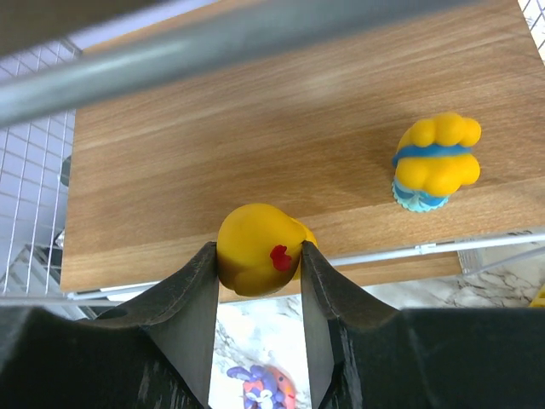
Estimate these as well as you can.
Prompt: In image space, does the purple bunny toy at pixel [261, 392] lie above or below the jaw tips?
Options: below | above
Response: below

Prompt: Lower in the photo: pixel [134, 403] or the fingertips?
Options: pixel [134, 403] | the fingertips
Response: pixel [134, 403]

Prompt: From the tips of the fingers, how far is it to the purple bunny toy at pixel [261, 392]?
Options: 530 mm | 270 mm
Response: 270 mm

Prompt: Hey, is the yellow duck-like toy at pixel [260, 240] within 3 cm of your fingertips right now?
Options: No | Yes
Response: Yes

